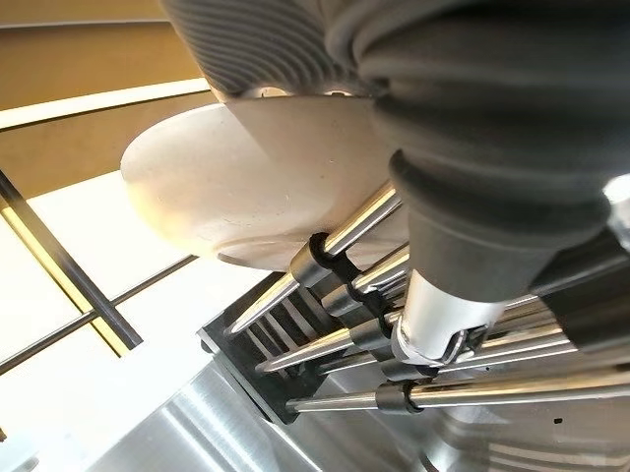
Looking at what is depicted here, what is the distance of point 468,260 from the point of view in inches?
2.49

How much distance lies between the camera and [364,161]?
100 mm

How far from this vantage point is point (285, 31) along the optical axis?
0.069 m

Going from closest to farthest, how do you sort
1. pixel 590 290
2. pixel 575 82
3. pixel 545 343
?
pixel 575 82
pixel 590 290
pixel 545 343

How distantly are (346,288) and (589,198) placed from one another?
8.4 cm

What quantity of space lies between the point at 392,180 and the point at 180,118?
81 mm

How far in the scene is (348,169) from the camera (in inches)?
4.04

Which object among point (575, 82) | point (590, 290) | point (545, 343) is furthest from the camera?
point (545, 343)

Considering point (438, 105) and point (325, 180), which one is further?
point (325, 180)

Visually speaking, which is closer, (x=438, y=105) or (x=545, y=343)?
(x=438, y=105)

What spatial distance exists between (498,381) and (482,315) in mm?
46

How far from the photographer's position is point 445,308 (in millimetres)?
79

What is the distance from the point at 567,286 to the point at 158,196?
0.128 metres

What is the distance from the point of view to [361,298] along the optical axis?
4.88 inches

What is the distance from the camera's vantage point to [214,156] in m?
0.105

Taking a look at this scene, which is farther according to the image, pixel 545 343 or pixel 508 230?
pixel 545 343

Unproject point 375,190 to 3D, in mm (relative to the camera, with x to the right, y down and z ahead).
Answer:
(18, -21, 102)

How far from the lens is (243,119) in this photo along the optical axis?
0.330 feet

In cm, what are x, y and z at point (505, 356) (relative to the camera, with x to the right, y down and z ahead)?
(6.6, 3.7, 11.2)

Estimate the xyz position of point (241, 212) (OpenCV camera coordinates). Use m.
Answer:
(-0.030, -0.015, 0.115)

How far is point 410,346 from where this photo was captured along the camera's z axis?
100 millimetres

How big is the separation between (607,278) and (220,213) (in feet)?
0.368

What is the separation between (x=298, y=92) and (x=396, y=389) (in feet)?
0.419
